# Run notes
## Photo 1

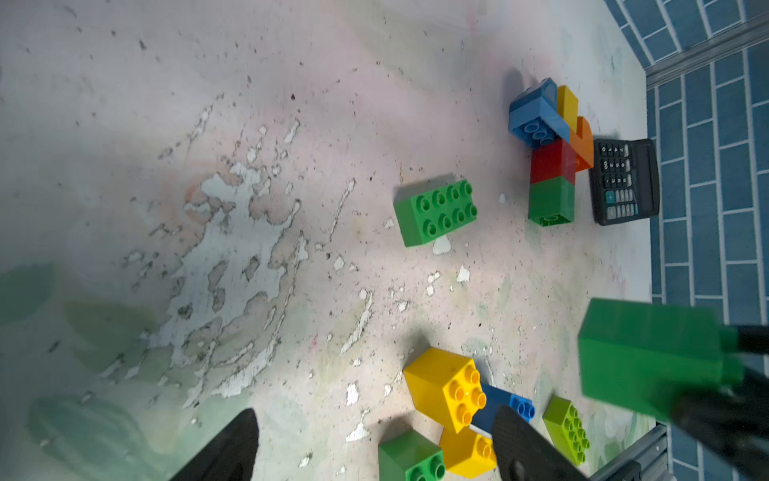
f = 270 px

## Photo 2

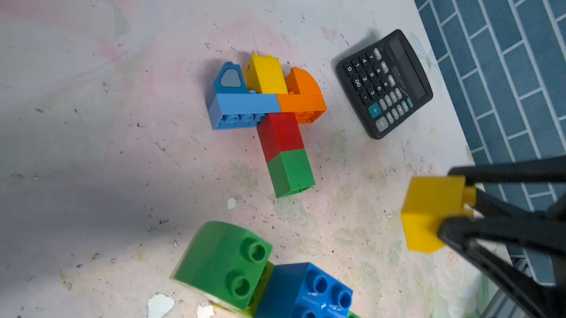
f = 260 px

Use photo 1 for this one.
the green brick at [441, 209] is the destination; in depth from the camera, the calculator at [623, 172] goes closer
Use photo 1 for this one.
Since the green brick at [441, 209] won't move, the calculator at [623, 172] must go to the left in the image to meet it.
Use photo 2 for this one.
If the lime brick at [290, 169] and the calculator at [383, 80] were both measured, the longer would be the calculator.
